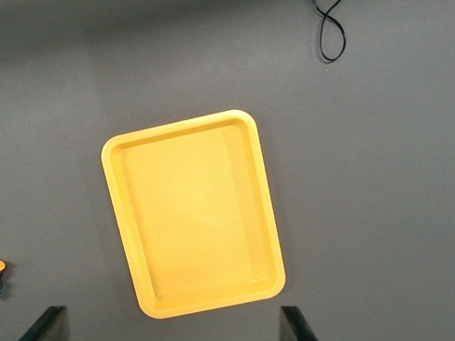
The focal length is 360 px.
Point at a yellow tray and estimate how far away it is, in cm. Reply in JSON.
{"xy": [186, 181], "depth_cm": 63.8}
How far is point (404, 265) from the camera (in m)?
0.650
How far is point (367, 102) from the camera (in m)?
0.610
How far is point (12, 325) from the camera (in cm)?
69.8
